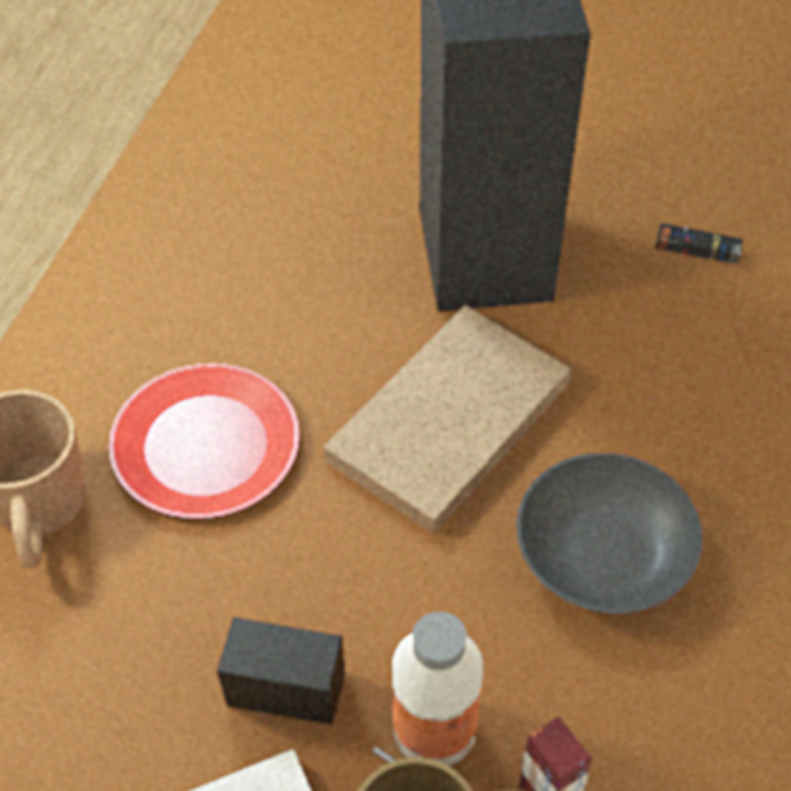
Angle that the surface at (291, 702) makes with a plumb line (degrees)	0
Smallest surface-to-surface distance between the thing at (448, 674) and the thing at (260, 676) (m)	0.04
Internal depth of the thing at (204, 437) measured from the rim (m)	0.01
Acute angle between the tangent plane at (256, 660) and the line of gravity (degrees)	90
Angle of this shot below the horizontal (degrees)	53
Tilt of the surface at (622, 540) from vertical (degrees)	90
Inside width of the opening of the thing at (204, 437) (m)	0.13
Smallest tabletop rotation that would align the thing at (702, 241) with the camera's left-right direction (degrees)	15
